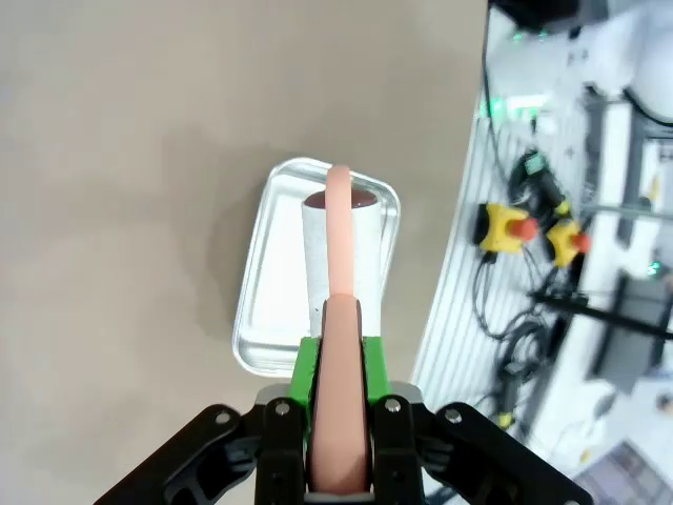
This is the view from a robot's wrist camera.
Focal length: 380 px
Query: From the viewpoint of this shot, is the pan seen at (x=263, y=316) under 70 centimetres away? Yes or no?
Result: yes
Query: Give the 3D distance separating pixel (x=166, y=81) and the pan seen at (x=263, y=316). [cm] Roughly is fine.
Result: Looks like 24 centimetres.
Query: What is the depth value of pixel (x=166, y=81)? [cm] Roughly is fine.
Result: 28 centimetres from the camera.
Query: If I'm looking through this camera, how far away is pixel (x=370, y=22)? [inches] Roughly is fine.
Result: The camera is 14 inches from pixel (x=370, y=22).
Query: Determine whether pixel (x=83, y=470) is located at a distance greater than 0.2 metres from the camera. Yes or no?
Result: yes
